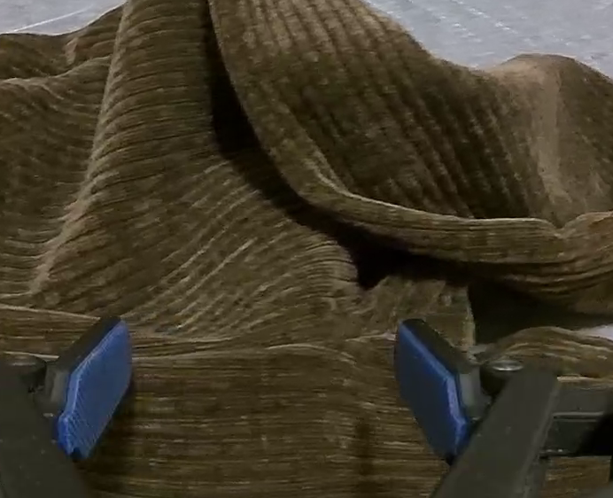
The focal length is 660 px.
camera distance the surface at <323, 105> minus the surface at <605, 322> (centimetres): -6.3
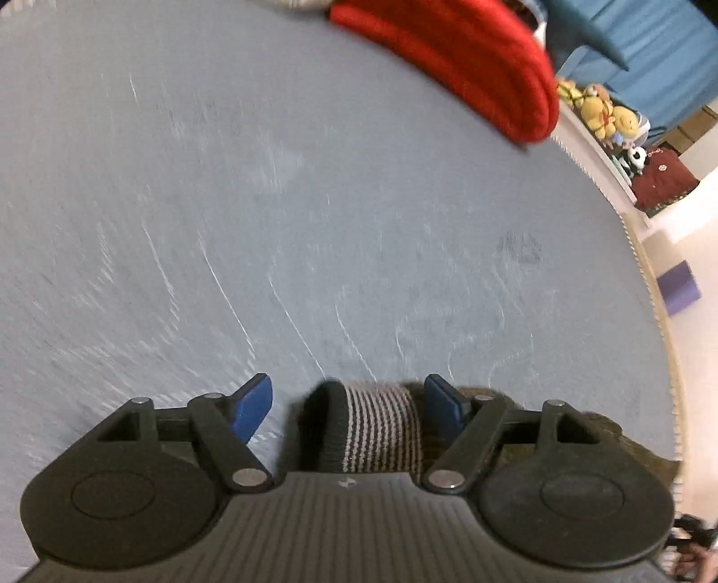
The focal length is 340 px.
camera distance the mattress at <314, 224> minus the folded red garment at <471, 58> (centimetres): -27.2
